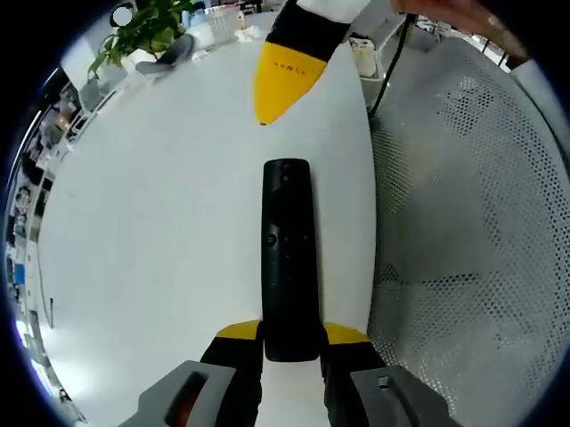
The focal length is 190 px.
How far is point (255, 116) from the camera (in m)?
0.179
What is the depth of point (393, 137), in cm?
15.6
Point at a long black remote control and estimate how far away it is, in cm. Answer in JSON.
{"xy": [294, 331], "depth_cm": 10.3}
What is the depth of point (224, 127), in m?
0.177
